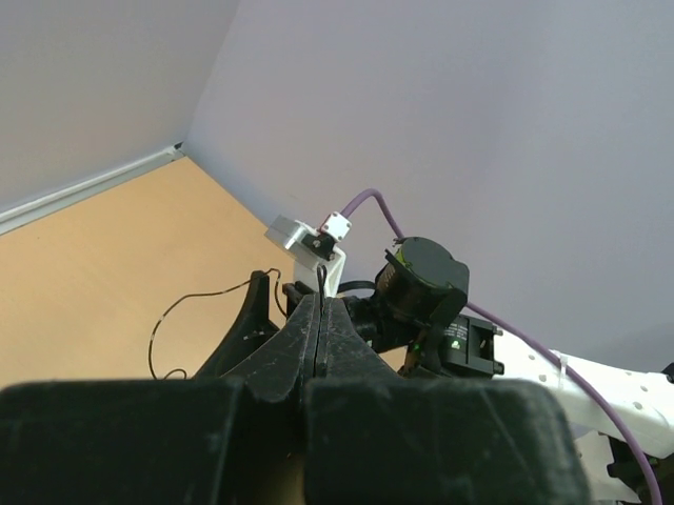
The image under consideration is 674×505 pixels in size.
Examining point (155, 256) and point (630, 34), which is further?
point (155, 256)

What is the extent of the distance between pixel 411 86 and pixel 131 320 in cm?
54.9

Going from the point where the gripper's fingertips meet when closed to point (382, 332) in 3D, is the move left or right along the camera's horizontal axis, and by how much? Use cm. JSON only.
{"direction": "right", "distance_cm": 4.5}

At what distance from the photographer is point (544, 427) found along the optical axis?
3.2 cm

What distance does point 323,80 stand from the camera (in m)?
0.688

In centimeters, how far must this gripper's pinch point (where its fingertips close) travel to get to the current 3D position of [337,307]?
2.3

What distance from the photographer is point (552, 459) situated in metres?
0.030

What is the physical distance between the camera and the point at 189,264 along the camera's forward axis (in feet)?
2.313

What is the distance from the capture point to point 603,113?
55.7 centimetres

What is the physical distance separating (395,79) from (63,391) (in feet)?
2.242

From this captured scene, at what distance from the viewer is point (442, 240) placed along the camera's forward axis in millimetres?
744

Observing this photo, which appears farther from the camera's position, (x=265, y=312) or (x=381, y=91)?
(x=381, y=91)

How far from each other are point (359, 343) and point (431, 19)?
61.8cm

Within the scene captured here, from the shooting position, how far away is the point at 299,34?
666 millimetres

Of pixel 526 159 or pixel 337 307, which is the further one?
pixel 526 159

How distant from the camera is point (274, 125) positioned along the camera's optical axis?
766 millimetres

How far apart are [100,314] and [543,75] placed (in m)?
0.703

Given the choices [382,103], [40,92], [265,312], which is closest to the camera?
[265,312]

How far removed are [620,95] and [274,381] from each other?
25.58 inches

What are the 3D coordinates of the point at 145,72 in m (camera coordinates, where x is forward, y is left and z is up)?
(0.624, 0.297, 0.285)

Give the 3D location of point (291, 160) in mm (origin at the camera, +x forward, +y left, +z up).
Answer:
(788, 93, 188)

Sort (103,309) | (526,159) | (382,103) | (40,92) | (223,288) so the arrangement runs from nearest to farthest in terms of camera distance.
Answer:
(40,92), (103,309), (526,159), (382,103), (223,288)

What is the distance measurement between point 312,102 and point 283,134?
0.086m

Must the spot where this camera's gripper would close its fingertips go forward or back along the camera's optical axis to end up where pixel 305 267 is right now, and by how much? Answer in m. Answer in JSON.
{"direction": "forward", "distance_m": 0.179}

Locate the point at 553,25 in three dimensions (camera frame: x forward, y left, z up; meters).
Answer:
(0.533, -0.279, 0.304)

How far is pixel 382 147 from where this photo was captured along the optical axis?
0.704 metres

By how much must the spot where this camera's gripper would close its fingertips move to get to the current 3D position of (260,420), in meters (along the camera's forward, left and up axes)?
(-0.105, 0.003, -0.001)
